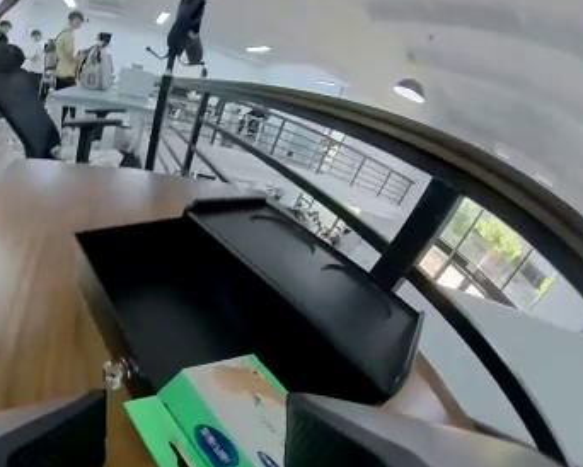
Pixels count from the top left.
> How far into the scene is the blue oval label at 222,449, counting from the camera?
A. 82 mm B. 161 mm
A. 82 mm
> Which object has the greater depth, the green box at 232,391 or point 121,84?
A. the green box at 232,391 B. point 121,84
B. point 121,84
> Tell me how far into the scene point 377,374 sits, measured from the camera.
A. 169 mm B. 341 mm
A. 169 mm
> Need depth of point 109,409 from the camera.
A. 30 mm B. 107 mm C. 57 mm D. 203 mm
B. 107 mm
